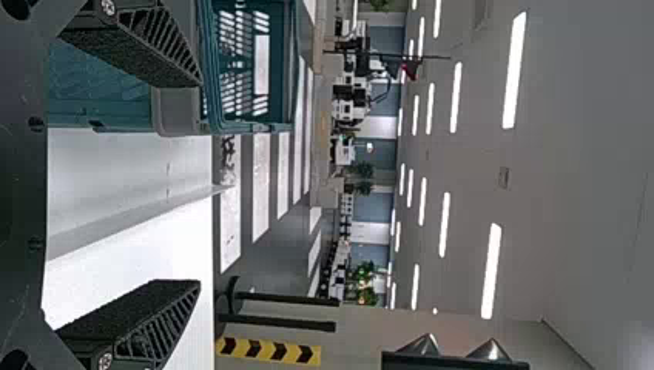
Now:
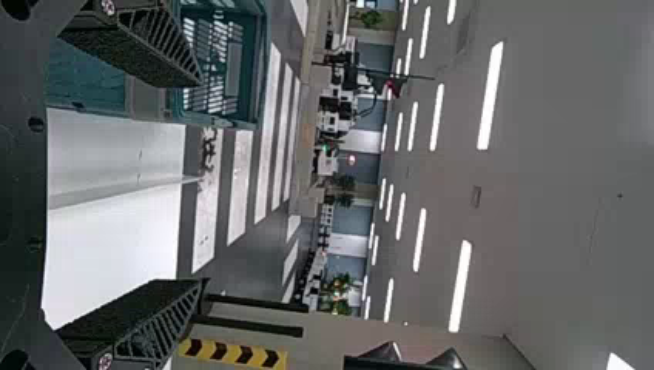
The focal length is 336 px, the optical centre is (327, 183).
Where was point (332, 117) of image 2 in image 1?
[347, 106]
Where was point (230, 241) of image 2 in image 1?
[255, 238]
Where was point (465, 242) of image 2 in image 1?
[494, 226]
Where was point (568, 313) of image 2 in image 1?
[615, 297]
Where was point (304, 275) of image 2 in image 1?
[328, 265]
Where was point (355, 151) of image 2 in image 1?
[371, 138]
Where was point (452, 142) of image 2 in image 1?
[474, 122]
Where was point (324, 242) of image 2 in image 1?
[346, 231]
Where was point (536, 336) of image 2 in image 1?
[578, 321]
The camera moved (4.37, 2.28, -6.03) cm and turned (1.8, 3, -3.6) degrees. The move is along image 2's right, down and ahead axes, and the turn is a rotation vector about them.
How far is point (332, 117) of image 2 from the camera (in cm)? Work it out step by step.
Same point in image 1: (347, 106)
Lens distortion: small
Without the rotation = (347, 106) rotated by (-1.8, -3, 3.6) degrees = (334, 118)
Parallax in x = 334 - 332 = 2 px, too small to triangulate
Depth by eye ~ 940.4 cm
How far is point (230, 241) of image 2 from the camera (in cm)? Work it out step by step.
Same point in image 1: (255, 238)
Lens distortion: small
Without the rotation = (255, 238) rotated by (-1.8, -3, 3.6) degrees = (232, 244)
Parallax in y = 244 - 241 = 3 px, too small to triangulate
Depth by eye ~ 333.8 cm
